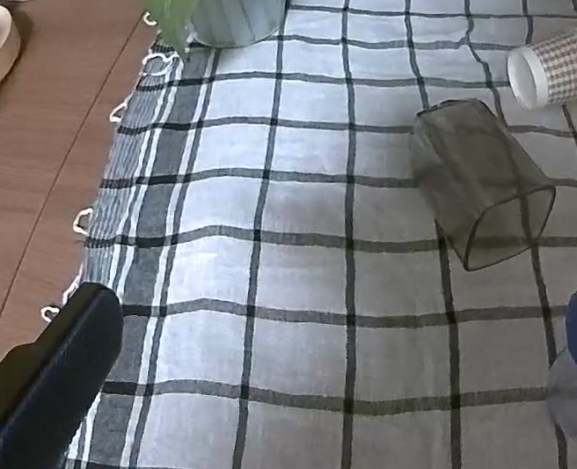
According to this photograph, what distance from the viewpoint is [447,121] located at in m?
0.320

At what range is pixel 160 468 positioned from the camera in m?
0.286

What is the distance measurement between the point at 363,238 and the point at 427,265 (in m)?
0.045

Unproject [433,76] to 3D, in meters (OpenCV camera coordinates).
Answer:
(0.122, -0.131, 0.430)

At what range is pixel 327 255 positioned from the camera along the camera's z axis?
13.77 inches

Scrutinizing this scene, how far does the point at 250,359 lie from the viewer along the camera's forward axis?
0.319 m

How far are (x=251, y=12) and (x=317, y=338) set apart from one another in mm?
288

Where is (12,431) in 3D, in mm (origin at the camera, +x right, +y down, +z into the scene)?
(-43, 32, 72)

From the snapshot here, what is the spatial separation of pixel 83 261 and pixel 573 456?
0.337 metres

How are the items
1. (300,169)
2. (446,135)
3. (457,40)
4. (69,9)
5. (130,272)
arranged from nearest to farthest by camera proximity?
(446,135) < (130,272) < (300,169) < (457,40) < (69,9)

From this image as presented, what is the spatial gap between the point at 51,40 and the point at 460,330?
50.3 cm

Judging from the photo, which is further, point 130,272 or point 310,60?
point 310,60

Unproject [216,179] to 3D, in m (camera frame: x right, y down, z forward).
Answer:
(-0.053, -0.040, 0.393)

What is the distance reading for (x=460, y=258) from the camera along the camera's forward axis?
12.58 inches

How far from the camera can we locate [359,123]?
0.409 m

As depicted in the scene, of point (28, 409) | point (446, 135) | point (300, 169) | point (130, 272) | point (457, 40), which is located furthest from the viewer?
point (457, 40)

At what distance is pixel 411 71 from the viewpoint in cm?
43.6

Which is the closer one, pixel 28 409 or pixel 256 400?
pixel 28 409

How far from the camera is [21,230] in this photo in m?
0.393

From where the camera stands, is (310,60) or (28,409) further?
(310,60)

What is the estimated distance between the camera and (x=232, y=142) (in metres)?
0.412

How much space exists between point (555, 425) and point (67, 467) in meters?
0.284

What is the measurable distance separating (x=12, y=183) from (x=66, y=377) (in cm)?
39.0
